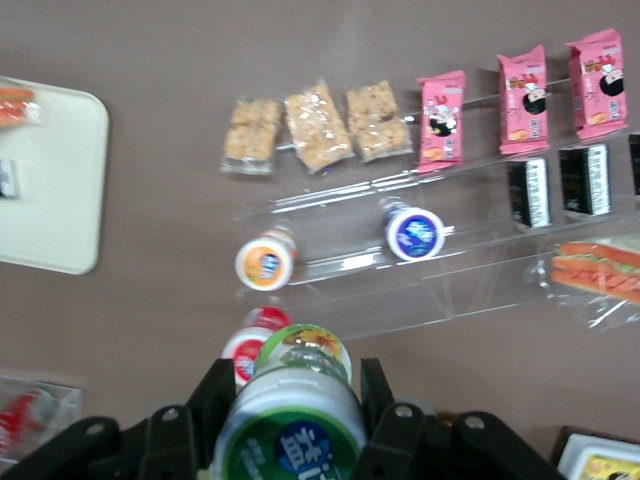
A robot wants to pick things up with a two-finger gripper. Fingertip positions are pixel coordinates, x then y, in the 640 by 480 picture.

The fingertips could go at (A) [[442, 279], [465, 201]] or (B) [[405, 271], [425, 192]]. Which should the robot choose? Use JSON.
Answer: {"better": "B", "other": "misses"}

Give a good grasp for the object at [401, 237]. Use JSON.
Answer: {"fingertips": [[390, 259], [430, 203]]}

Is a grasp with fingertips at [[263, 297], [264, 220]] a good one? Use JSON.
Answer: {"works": true}

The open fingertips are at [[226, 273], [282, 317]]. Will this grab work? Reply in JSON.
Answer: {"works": false, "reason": "slips"}

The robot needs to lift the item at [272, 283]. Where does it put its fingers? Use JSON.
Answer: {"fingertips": [[241, 236], [296, 282]]}

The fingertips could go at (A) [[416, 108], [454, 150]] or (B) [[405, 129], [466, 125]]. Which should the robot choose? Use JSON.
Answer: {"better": "B", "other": "too_narrow"}

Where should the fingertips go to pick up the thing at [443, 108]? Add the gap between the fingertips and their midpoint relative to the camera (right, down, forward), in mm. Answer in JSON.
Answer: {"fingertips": [[409, 125], [462, 123]], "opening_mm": 68, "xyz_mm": [146, -152, 504]}

